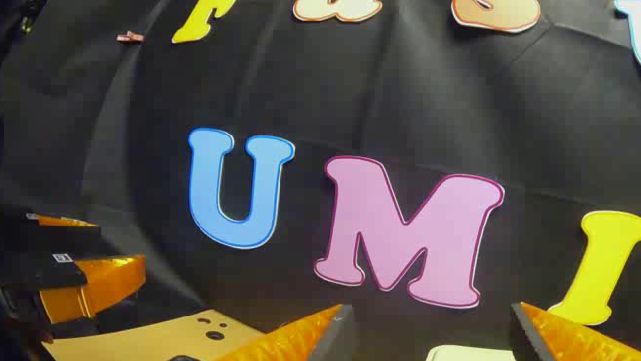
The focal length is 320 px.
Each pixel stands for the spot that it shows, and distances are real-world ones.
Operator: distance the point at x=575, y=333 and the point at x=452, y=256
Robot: 19.0 inches
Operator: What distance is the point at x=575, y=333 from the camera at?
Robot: 3.2 inches
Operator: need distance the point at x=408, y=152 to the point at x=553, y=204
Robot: 11.5 inches
